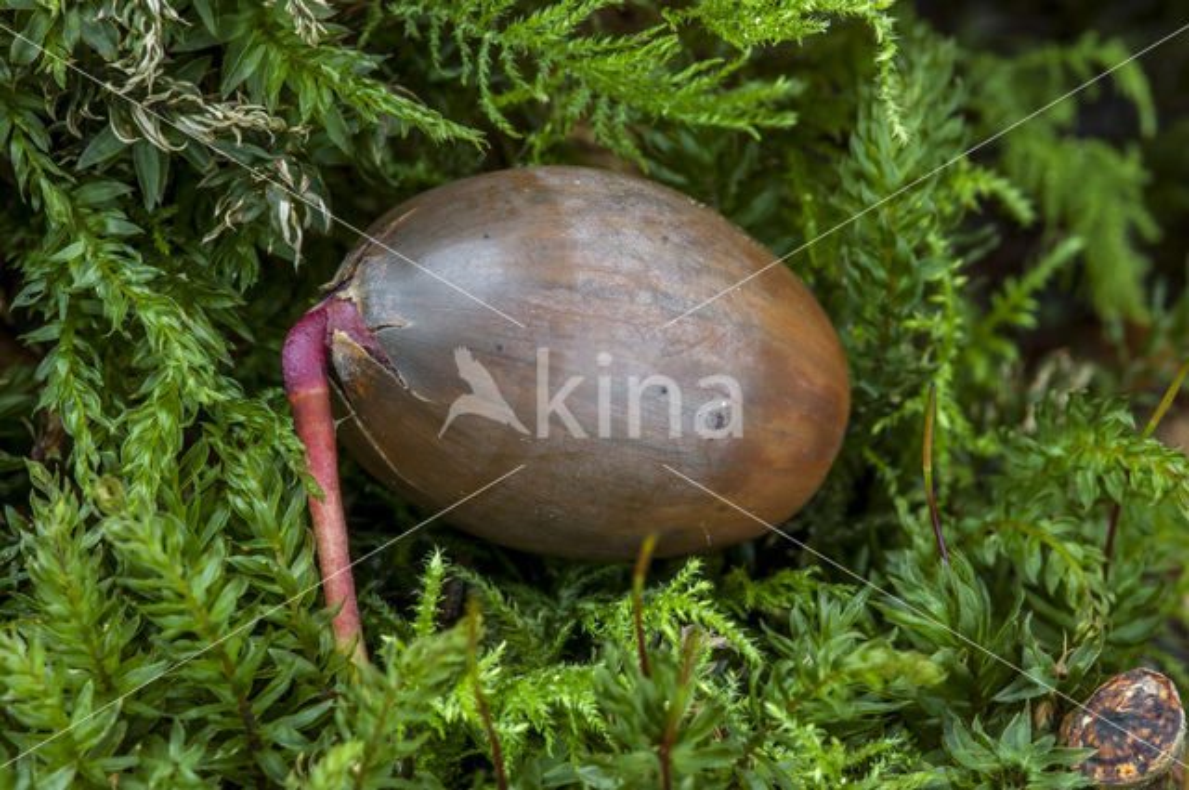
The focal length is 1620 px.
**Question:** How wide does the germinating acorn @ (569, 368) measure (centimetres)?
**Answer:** 1.8 cm.

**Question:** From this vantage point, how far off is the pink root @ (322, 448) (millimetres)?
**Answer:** 77 mm.

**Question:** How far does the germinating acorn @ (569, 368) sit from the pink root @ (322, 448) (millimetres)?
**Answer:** 12 mm.

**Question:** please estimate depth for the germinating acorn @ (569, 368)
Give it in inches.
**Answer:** 3.0 in.

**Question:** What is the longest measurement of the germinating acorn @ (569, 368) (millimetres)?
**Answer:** 27 mm.

